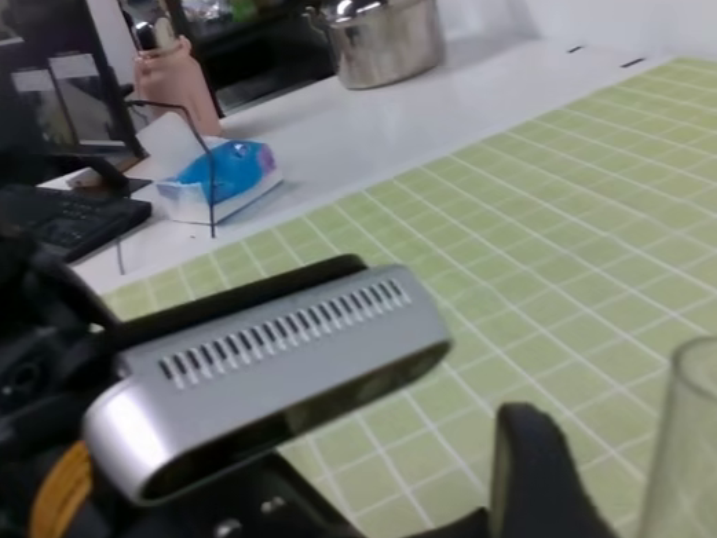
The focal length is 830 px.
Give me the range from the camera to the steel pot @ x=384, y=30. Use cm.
It's roughly 143.1cm from the lens.
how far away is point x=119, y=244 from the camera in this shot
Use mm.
Estimated at 1110mm.
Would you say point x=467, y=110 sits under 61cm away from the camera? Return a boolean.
false
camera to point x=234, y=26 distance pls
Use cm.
It's 200.6cm away.
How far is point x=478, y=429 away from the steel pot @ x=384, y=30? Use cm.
My estimate is 100.9cm.
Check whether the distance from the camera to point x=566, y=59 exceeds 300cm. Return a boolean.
false
